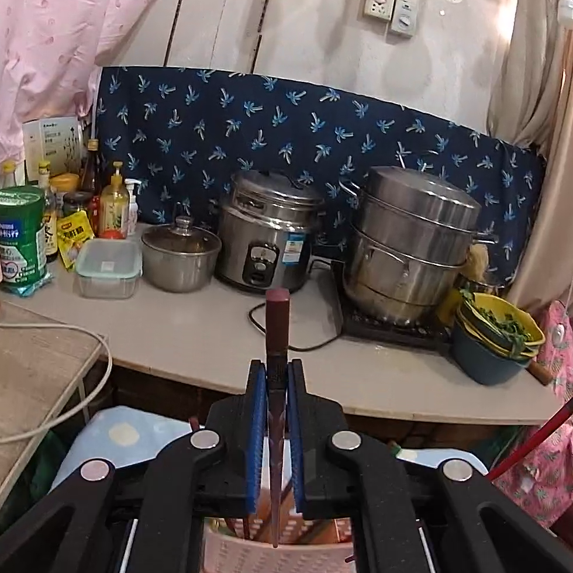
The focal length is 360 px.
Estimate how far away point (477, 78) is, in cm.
95.5
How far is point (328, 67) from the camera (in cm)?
98.0
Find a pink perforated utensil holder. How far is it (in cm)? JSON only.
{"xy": [276, 563], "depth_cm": 26.5}
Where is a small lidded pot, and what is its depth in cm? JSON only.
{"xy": [182, 253], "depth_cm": 75.8}
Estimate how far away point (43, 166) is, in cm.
68.5
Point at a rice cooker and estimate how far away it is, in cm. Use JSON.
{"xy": [266, 241], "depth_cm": 80.0}
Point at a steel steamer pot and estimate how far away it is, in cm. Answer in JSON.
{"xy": [414, 248], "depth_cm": 69.6}
